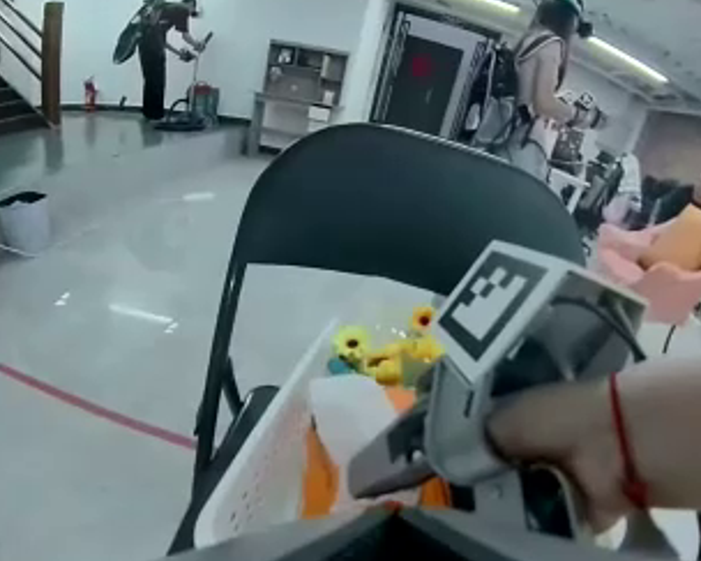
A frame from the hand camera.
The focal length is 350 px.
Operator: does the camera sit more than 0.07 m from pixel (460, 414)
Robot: Yes
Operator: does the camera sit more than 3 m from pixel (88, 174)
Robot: No
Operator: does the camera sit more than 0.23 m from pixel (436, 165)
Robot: Yes
